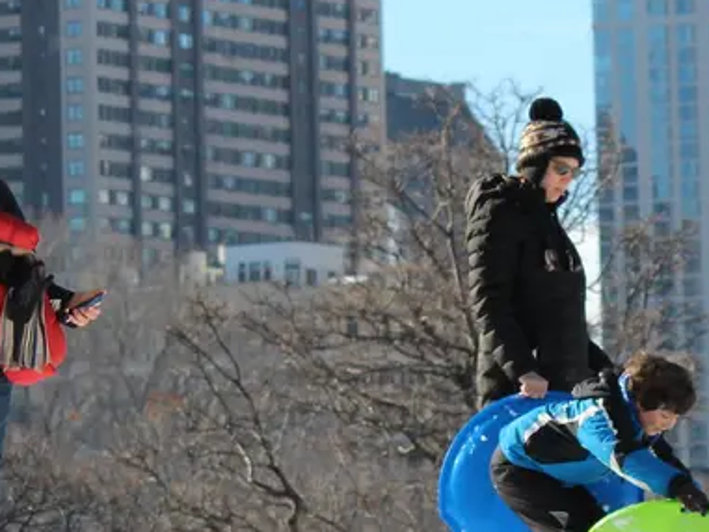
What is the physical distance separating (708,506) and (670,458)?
272 mm

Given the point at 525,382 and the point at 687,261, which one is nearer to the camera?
the point at 525,382

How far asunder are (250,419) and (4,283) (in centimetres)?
2267

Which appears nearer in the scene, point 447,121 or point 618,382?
point 618,382

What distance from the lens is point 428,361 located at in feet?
99.5

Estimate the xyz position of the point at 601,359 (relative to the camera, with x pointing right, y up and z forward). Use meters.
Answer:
(1.00, -0.38, 13.31)

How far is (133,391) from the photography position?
219 feet

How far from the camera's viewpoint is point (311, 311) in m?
33.1

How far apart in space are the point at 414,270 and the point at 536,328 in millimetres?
19041

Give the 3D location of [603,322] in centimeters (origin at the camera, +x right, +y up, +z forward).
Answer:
(250, -57, 3292)

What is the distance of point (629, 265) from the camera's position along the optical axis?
32.9 m

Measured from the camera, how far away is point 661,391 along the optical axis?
37.6 ft

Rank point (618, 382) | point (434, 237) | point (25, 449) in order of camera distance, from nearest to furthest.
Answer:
point (618, 382) → point (434, 237) → point (25, 449)

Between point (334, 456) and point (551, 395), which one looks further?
point (334, 456)

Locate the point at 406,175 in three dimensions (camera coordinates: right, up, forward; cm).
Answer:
(54, 93, 3401)

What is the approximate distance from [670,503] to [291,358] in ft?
67.4

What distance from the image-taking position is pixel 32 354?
11.6m

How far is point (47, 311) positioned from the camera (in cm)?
1175

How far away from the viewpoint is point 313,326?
107 ft

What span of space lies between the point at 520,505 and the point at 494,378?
0.71 m

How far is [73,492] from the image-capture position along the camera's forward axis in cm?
3619

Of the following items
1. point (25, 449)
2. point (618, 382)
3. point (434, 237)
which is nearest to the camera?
point (618, 382)

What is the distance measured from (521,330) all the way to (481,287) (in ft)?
0.81
